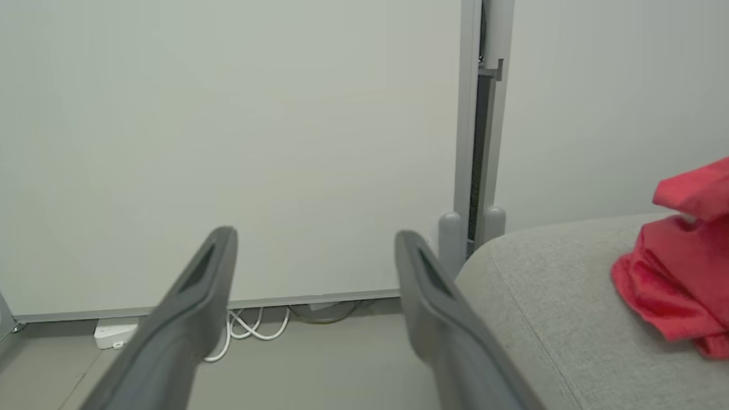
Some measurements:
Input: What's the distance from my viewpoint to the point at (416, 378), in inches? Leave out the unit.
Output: 28.0
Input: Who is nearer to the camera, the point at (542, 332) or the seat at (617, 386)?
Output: seat at (617, 386)
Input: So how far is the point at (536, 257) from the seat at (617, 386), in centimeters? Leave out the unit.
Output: 16.1
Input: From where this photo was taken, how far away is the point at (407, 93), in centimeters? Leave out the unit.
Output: 66.3
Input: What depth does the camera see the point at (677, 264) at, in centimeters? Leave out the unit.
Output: 29.6
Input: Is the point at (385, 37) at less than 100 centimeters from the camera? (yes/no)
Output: Yes
